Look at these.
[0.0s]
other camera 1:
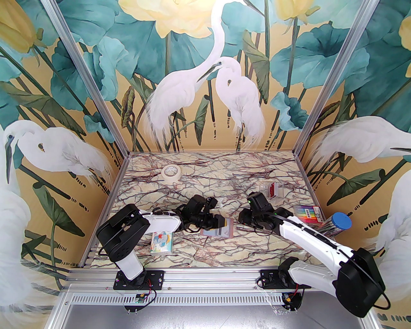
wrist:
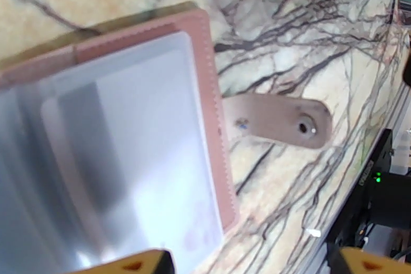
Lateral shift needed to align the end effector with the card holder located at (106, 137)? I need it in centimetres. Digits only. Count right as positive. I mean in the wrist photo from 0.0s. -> -3.6
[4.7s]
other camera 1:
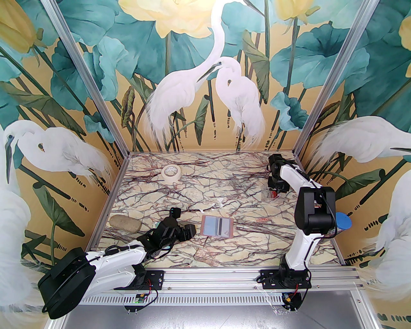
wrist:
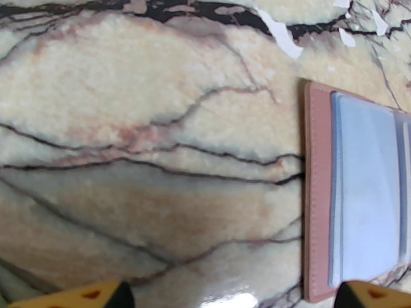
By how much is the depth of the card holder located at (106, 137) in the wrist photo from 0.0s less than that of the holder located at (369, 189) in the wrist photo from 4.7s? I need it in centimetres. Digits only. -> 6.4
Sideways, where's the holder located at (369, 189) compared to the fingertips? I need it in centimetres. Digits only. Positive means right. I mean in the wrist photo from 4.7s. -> 7.8
